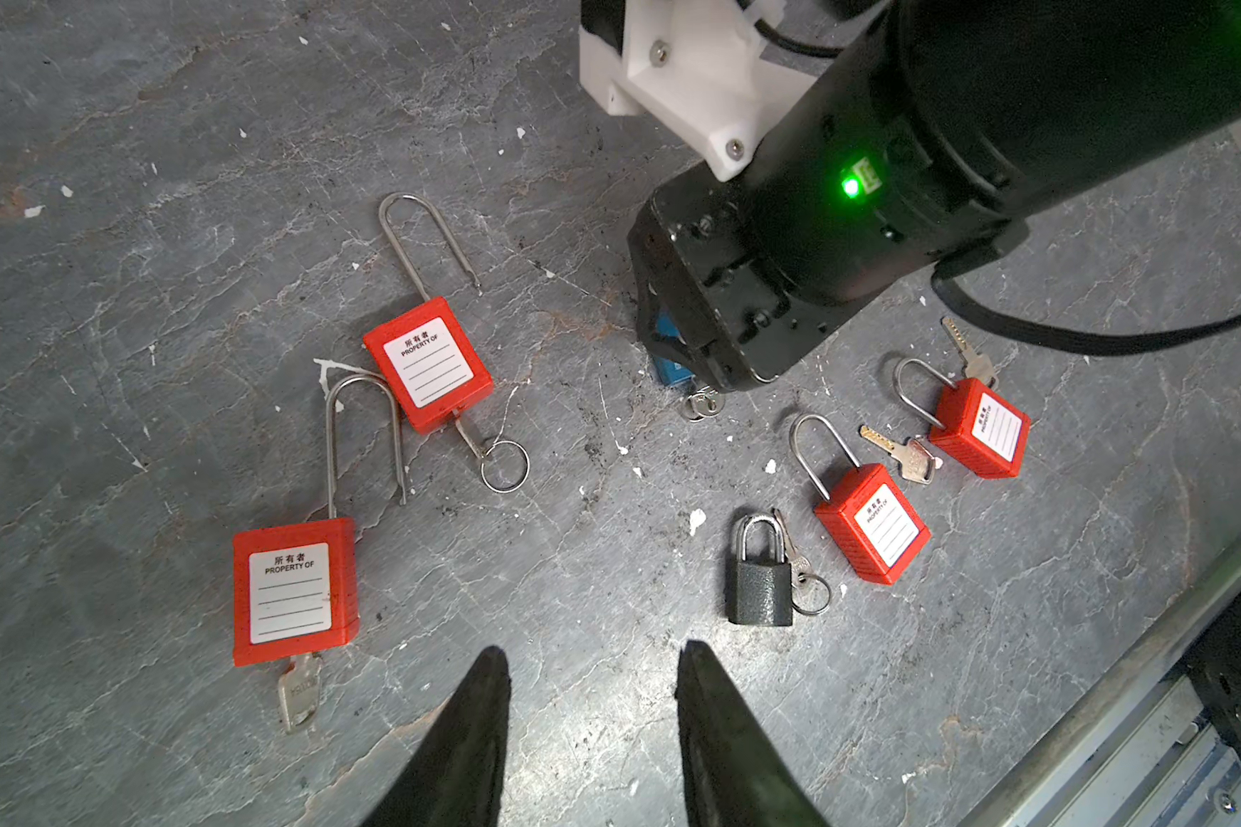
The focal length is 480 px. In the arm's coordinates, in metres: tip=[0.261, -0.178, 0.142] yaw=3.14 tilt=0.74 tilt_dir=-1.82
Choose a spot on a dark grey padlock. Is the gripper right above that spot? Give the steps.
Dark grey padlock: pixel (760, 584)
Where the gripper would land: (527, 598)
Gap right in the picture ≈ 0.111 m
Gap up in the picture ≈ 0.003 m
Picture right, in the arm's axes = (cos(yaw), sin(yaw)) = (cos(3.14), sin(3.14)) = (-1.000, 0.002)
Picture up, in the arm's axes = (-sin(yaw), cos(yaw)) = (-0.002, -1.000)
Move = gap right × picture right + gap up × picture up = 0.111 × (-1.000, 0.002) + 0.003 × (-0.002, -1.000) = (-0.111, -0.003) m
Target = tip + move = (0.261, -0.178) + (-0.111, -0.003) = (0.150, -0.181) m
Length of the move = √((-0.111)² + (-0.003)²) = 0.111 m
Lined up (within 0.02 m)? 0.111 ≥ 0.02, so no
